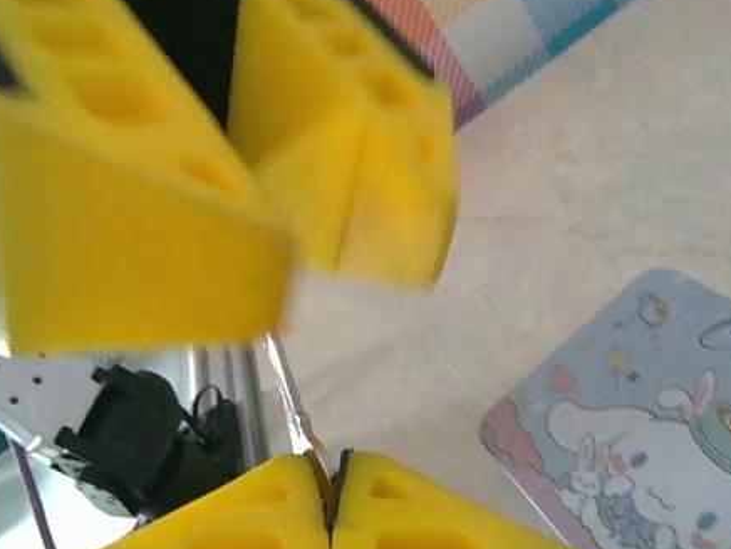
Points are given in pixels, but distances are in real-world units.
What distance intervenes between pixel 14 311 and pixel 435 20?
0.673 meters

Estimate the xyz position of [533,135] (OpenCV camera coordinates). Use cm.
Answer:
(15.3, -12.7, 60.6)

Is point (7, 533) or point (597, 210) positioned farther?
point (7, 533)

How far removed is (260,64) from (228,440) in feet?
1.601

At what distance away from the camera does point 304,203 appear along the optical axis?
0.366 ft

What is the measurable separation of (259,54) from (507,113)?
57.4 cm

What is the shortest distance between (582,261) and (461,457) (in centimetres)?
16.4

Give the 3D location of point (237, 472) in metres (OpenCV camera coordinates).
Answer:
(-0.103, 0.159, 0.530)

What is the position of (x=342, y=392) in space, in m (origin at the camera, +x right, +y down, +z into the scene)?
(-0.019, 0.093, 0.531)

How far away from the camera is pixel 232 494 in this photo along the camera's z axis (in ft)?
0.262

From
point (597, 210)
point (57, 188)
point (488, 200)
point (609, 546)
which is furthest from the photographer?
point (488, 200)

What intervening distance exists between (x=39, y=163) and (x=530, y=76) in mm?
666

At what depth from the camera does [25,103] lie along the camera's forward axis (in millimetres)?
65

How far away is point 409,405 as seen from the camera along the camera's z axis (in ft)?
1.581

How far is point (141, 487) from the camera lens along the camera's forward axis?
0.438 meters

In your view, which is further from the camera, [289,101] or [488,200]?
[488,200]

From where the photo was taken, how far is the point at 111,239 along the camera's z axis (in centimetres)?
6.9

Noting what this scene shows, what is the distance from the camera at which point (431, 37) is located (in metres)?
0.688

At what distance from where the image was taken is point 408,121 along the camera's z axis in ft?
0.328

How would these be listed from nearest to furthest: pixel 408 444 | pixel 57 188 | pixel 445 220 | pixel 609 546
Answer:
pixel 57 188, pixel 445 220, pixel 609 546, pixel 408 444

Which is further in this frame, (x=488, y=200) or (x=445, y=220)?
(x=488, y=200)

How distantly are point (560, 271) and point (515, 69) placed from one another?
13.22 inches

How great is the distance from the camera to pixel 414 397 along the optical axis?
48.6cm
